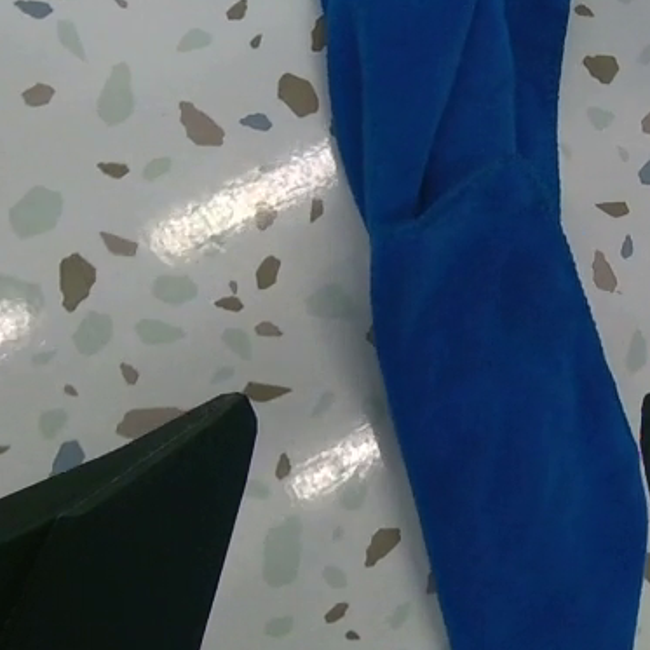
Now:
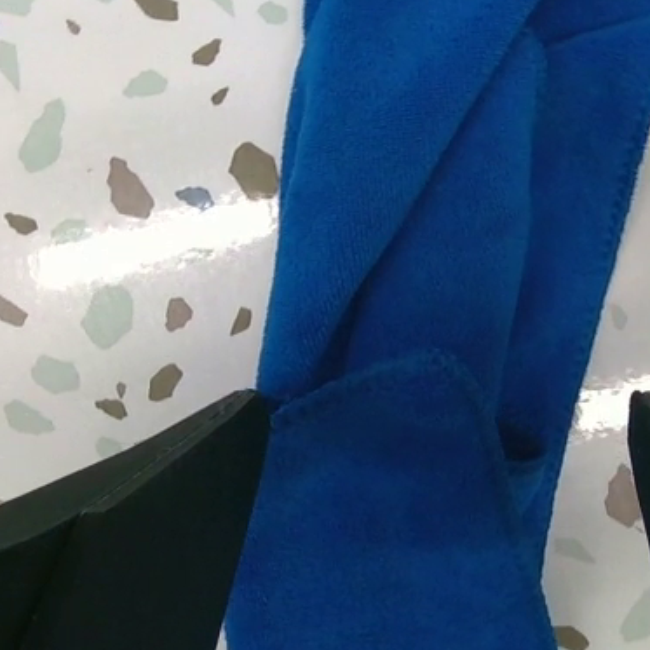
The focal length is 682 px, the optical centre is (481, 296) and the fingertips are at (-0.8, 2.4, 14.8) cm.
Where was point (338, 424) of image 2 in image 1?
[453, 225]
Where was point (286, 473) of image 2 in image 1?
[422, 272]
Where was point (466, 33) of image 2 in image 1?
out of view
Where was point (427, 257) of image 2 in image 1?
[469, 109]
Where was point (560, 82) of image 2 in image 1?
out of view
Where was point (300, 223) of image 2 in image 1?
[387, 96]
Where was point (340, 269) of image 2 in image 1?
[424, 122]
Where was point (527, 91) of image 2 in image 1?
out of view
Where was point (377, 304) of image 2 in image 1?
[445, 146]
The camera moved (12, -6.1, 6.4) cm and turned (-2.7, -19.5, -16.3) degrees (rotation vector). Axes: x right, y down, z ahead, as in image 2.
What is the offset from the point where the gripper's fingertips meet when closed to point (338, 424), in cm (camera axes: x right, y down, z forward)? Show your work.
Match in image 1: (453, 225)
Lens distortion: small
With the camera's turn undone = (453, 225) rotated by (2.7, 19.5, 16.3) degrees = (717, 217)
Parallax in x = 717 − 338 = 379 px
Pixels from centre = 717 − 481 = 236 px
Depth = (focal length × move right − pixels from centre × move ahead) ÷ parallax = (682 × 12 − 236 × 6.4) ÷ 379 = (8184 − 1510.4) ÷ 379 = 6673.6 ÷ 379 = 17.6 cm
Right of the camera = (x − centre x) × depth ÷ focal length = (338 − 481) × 17.6 ÷ 682 = -3.7 cm
Down from the camera = (y − centre y) × depth ÷ focal length = (424 − 296) × 17.6 ÷ 682 = 3.3 cm
Offset = (right, down, depth) − fingertips = (-3.7, 3.3, 17.6) − (-0.8, 2.4, 14.8) = (-2.9, 0.9, 2.8) cm
Between the fingers? no
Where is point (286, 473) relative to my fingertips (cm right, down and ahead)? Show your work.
Match in image 1: (422, 272)
Lens distortion: small
With the camera's turn undone = (422, 272) rotated by (2.7, 19.5, 16.3) degrees = (669, 256)
Parallax in x = 669 − 286 = 383 px
Pixels from centre = 669 − 481 = 188 px
Depth = (focal length × move right − pixels from centre × move ahead) ÷ parallax = (682 × 12 − 188 × 6.4) ÷ 383 = (8184 − 1203.2) ÷ 383 = 6980.8 ÷ 383 = 18.2 cm
Right of the camera = (x − centre x) × depth ÷ focal length = (286 − 481) × 18.2 ÷ 682 = -5.2 cm
Down from the camera = (y − centre y) × depth ÷ focal length = (473 − 296) × 18.2 ÷ 682 = 4.7 cm
Offset = (right, down, depth) − fingertips = (-5.2, 4.7, 18.2) − (-0.8, 2.4, 14.8) = (-4.4, 2.3, 3.4) cm
Between the fingers? no
